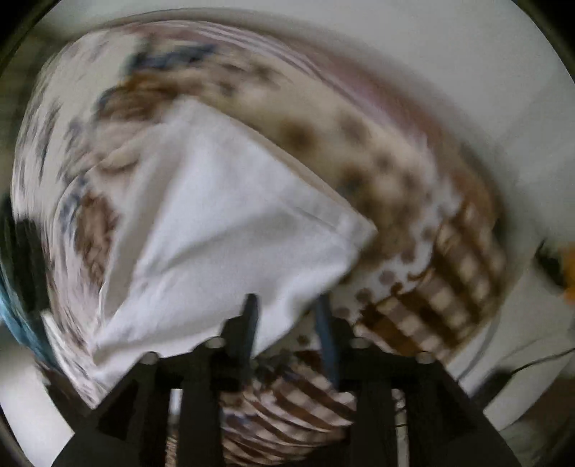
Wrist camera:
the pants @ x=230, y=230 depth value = 12.7 cm.
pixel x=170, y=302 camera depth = 14.3 cm.
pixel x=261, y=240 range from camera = 12.8 cm.
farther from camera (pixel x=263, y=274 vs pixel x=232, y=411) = Pixel x=232, y=411.
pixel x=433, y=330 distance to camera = 13.6 cm.
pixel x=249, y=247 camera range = 13.0 cm.
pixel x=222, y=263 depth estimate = 13.3 cm.
